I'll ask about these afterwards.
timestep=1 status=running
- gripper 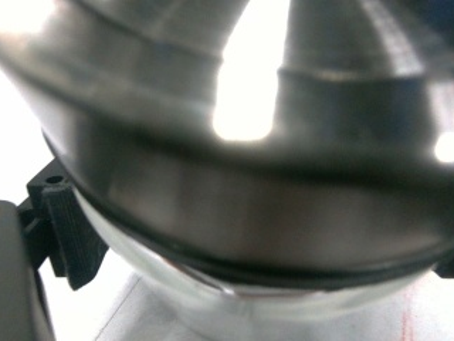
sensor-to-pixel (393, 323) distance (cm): 11
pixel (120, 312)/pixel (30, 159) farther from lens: pixel (30, 159)
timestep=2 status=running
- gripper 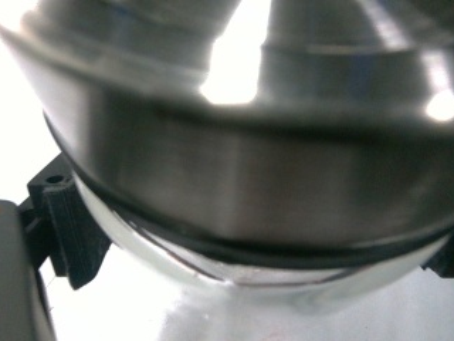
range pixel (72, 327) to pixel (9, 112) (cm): 16
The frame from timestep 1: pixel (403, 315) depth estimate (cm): 11
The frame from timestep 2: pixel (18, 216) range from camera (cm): 7
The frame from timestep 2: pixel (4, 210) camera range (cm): 7
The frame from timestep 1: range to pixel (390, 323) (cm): 11
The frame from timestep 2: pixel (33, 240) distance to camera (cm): 7
